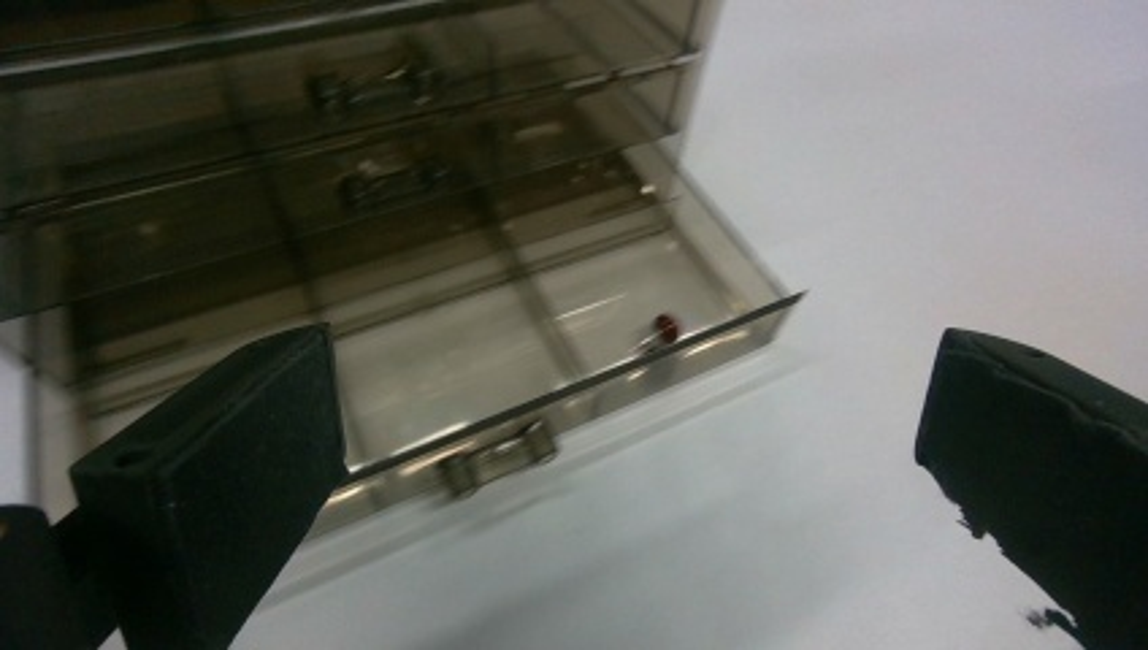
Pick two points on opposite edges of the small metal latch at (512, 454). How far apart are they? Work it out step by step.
Actual size ≈ 3.4 cm
Endpoints: (444, 482), (552, 438)
Apparent size = √((552 − 444)² + (482 − 438)²) = 117 px
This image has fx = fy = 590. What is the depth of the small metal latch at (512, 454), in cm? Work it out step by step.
Depth = focal length × actual size / apparent size = 590 × 3.4 / 117 = 17.1 cm
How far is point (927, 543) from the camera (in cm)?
18.5
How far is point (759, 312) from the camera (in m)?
0.194
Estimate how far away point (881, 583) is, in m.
0.177
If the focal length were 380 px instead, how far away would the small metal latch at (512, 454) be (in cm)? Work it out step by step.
Depth = focal length × actual size / apparent size = 380 × 3.4 / 117 = 11.0 cm
